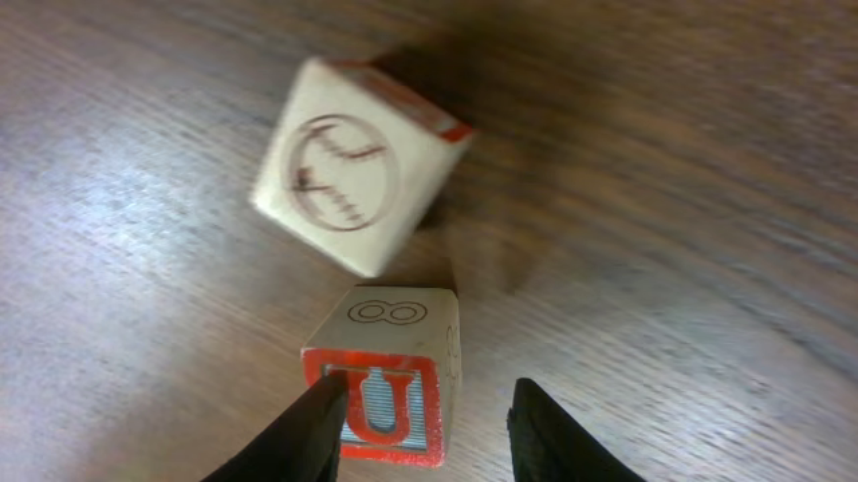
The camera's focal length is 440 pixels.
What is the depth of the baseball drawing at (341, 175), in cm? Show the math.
Actual size ≈ 2.1 cm
Endpoints: (341, 115), (341, 230)
Size in pixels = 230 − 115 = 115 px
Distance = focal length × actual size ÷ size in pixels = 440 × 2.1 ÷ 115 = 8.0 cm
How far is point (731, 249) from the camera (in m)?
0.097
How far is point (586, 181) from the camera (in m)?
0.098
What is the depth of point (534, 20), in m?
0.089
